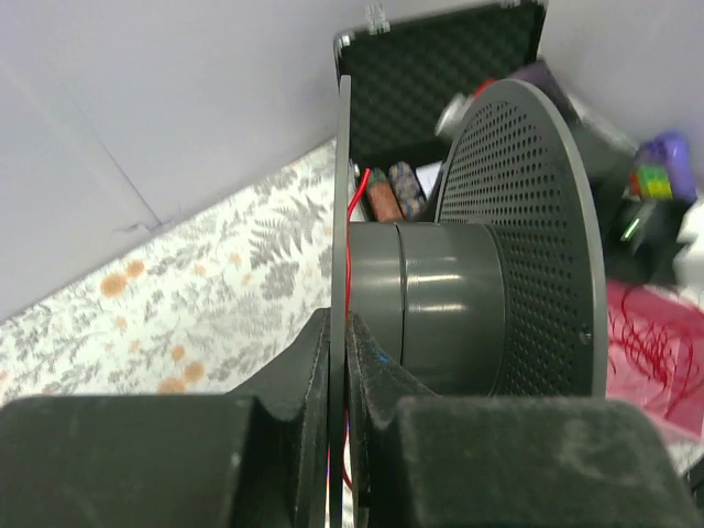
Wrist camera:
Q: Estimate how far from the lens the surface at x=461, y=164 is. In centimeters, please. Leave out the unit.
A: 21.8
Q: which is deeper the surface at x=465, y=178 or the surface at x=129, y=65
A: surface at x=129, y=65
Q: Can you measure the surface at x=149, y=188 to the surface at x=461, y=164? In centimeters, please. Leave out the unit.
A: 55.7
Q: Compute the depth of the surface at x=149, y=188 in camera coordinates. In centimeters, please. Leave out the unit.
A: 64.5
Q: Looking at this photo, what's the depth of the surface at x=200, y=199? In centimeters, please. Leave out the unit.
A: 72.2
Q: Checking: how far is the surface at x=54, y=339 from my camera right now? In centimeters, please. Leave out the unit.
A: 63.9
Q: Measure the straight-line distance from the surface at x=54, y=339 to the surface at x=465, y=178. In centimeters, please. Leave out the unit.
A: 67.1
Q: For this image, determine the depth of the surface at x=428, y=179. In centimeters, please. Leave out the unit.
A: 70.2
